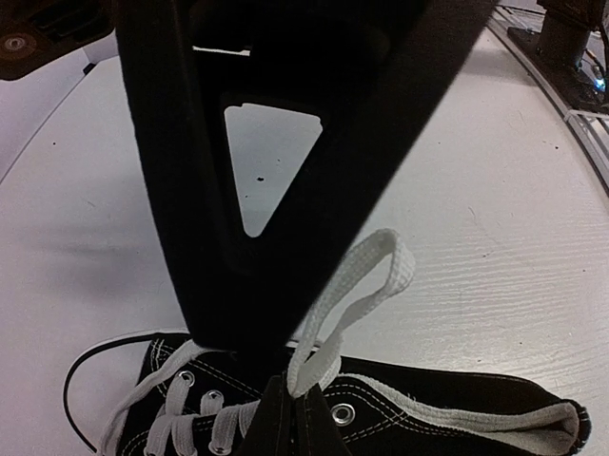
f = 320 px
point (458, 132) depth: 0.251 m
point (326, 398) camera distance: 0.105 m
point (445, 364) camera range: 0.149 m
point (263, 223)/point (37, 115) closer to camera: point (263, 223)
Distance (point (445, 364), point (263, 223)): 0.145 m
